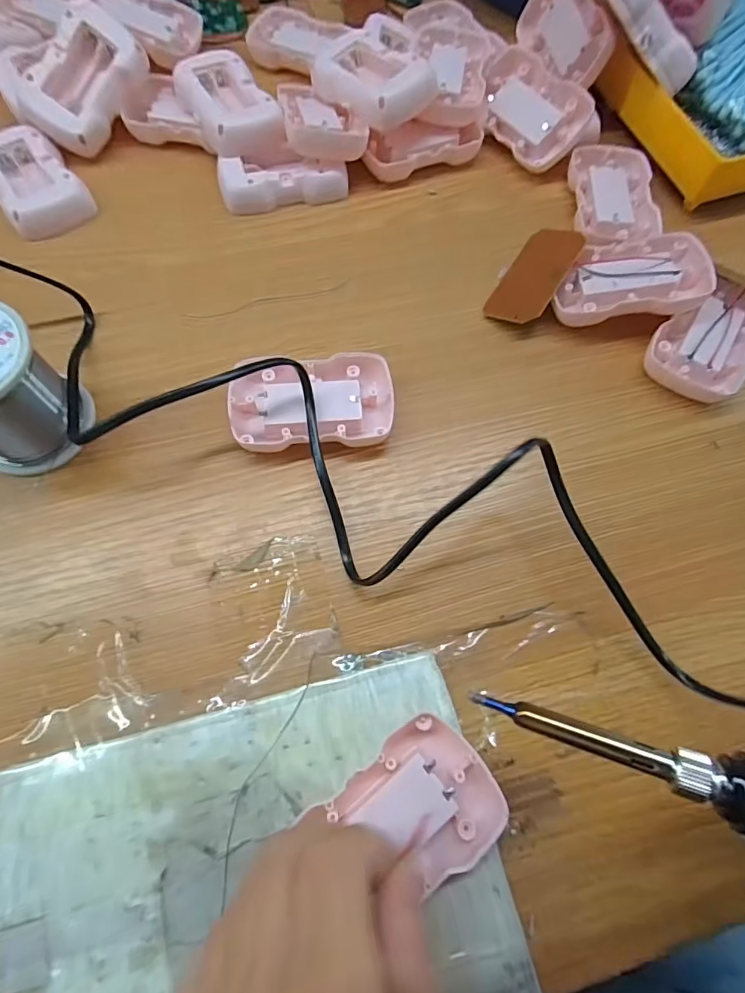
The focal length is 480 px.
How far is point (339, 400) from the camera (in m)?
0.26
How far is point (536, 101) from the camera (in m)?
0.34
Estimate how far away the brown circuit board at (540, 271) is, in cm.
30.6
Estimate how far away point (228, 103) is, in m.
0.32
